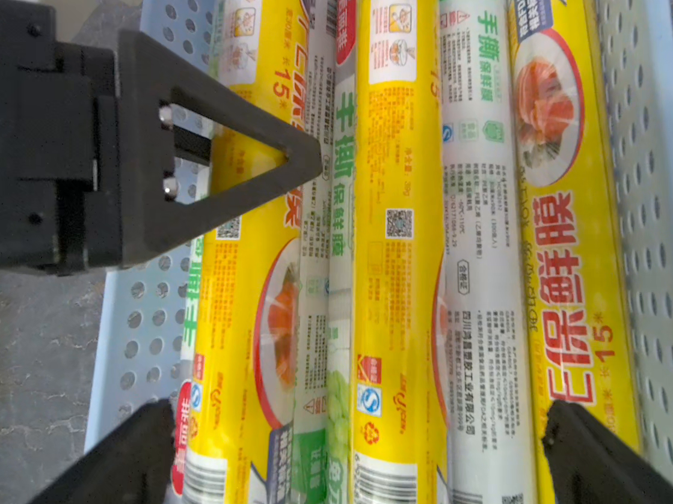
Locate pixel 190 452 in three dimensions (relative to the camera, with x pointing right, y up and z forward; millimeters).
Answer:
(-56, -71, 168)

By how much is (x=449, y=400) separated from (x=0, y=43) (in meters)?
0.186

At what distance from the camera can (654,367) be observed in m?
0.144

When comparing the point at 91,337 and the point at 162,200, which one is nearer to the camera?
the point at 162,200

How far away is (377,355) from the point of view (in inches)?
6.07

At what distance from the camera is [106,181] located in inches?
4.62

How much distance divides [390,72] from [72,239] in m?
0.125

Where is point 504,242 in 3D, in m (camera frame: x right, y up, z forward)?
(0.074, 0.005, 0.173)

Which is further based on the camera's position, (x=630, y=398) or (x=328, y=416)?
(x=328, y=416)

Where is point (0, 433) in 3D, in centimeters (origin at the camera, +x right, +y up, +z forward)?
(-29.5, -14.6, 39.2)

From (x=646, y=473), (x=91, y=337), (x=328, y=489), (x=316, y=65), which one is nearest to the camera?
(x=646, y=473)

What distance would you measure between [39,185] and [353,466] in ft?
0.437

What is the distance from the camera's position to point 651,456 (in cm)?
15.3

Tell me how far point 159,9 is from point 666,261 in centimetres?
28.0

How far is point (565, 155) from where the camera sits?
0.165 m

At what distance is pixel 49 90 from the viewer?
0.357 ft

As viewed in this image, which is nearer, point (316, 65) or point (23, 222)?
point (23, 222)

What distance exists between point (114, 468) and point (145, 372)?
0.542 feet

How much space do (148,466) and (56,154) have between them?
0.250 feet

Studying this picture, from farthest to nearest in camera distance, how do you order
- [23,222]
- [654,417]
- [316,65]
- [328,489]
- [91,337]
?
[91,337]
[316,65]
[328,489]
[654,417]
[23,222]

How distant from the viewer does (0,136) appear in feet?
0.339

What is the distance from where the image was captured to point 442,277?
0.161 m

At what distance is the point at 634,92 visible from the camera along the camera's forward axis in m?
0.140
